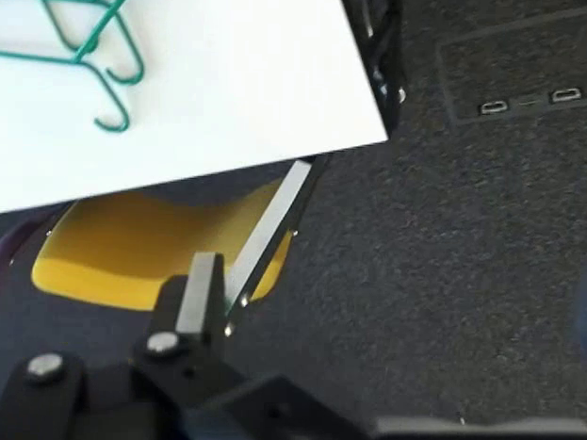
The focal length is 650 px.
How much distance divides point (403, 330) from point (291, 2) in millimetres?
1428

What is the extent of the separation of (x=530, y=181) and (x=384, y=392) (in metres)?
0.93

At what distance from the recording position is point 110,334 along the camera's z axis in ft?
8.03

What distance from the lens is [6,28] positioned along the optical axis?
0.82 m

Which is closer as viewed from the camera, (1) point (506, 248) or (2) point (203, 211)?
(2) point (203, 211)

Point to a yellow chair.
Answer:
(128, 254)

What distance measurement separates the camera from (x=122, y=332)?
2.42 metres

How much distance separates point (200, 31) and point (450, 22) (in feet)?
2.67

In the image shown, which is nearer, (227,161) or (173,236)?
(227,161)

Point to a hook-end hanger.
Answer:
(24, 57)

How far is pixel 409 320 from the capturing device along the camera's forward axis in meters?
1.92

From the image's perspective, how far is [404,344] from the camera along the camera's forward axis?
6.512 ft

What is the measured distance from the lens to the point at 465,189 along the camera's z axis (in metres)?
1.61

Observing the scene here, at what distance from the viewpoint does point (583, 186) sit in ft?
4.96

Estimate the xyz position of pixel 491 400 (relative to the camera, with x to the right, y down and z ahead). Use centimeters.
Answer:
(60.1, 55.1, 201.3)

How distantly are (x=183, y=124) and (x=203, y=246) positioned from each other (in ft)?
1.00

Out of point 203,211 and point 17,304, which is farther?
point 17,304

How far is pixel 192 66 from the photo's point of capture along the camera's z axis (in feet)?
2.50

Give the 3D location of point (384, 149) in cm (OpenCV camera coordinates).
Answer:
(22.6, -17.7, 160.9)
